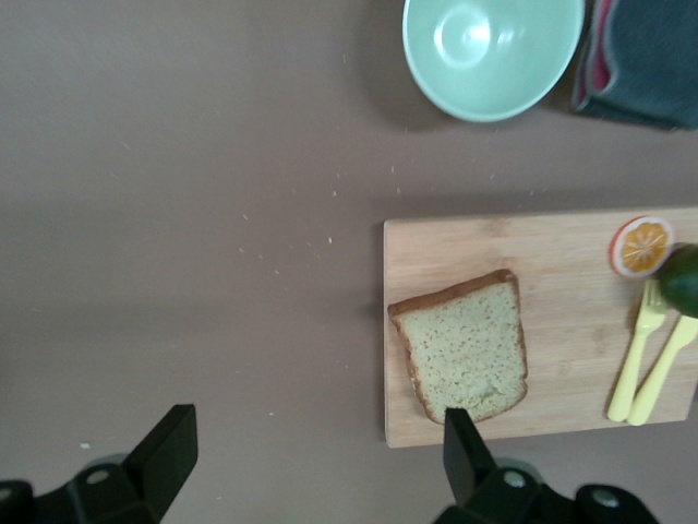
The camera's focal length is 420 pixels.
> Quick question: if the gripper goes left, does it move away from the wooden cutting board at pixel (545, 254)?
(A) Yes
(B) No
(A)
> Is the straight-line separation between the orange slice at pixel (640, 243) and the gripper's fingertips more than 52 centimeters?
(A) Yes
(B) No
(B)
